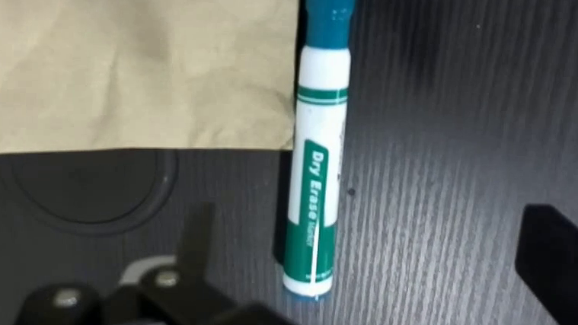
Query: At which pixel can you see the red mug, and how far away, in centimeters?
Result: No red mug in this image
Query: How far does the marker lie from the point of view of this shot, in centimeters?
Result: Around 19.0 centimetres
Query: Check: the black table at x=456, y=176 nearer than 10 centimetres to camera?
Result: No
Query: Locate a brown paper sheet and estimate the distance from the camera (centimeters).
Result: x=142, y=23, 19.1 centimetres
Query: Taking 10 centimetres as the threshold, is the point at x=352, y=11 beyond it from the camera?
Result: Yes
